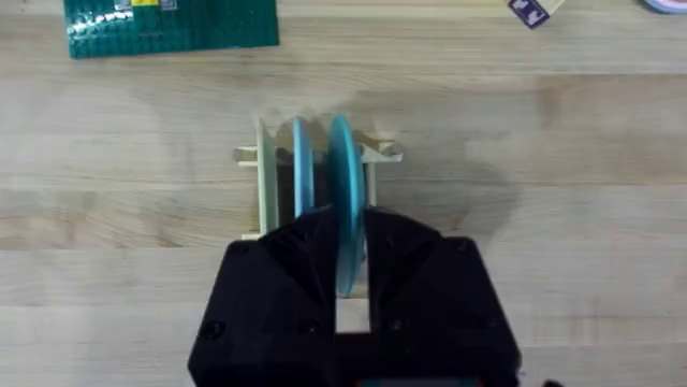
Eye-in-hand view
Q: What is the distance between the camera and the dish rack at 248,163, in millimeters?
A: around 300 mm
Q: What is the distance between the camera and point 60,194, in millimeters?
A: around 310 mm
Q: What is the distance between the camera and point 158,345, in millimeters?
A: around 321 mm
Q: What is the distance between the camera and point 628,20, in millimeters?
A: around 323 mm
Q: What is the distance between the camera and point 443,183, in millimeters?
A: around 324 mm
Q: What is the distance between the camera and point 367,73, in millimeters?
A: around 316 mm
